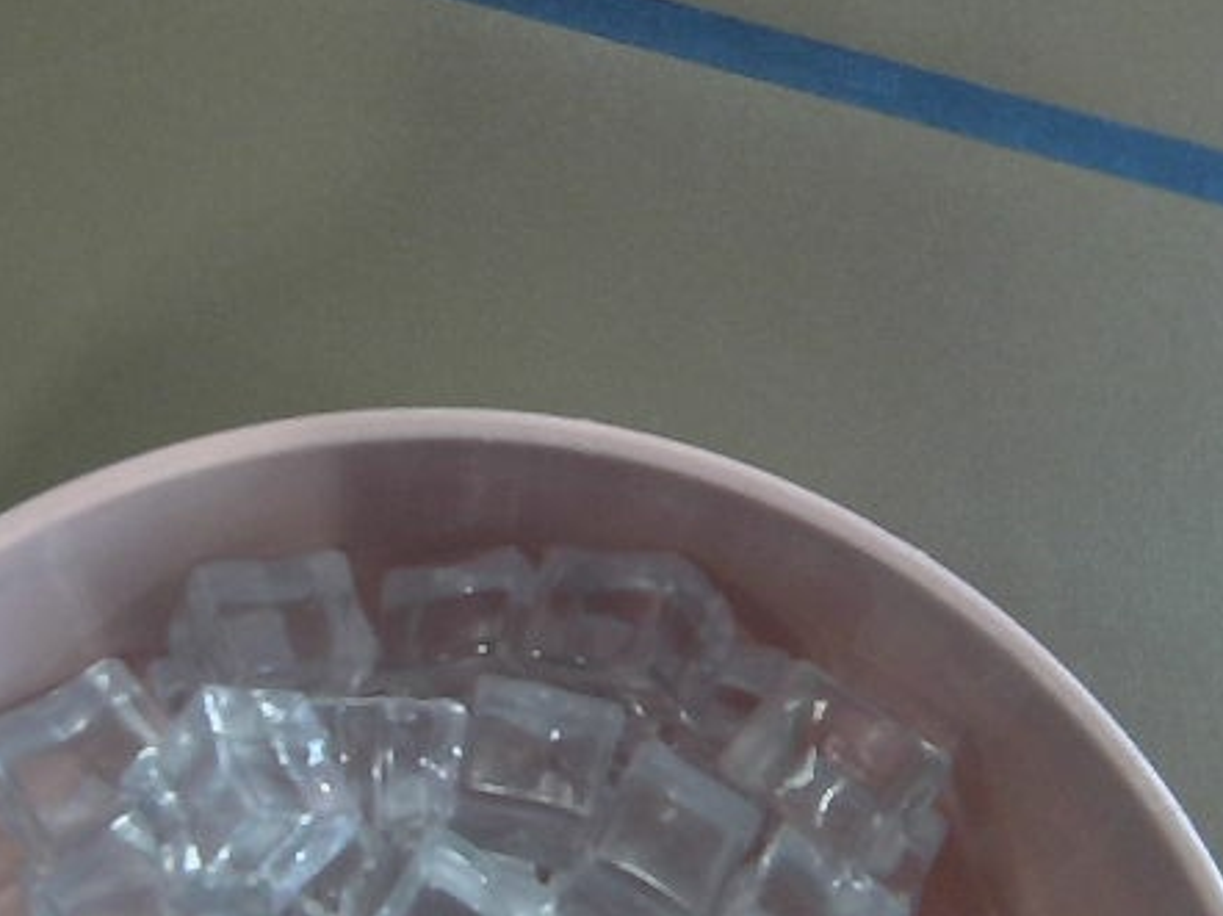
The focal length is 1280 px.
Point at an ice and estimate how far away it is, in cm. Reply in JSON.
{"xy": [53, 756], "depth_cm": 18.9}
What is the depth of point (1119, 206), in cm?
24.5
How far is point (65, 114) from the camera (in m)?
0.241
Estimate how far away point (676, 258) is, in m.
0.243
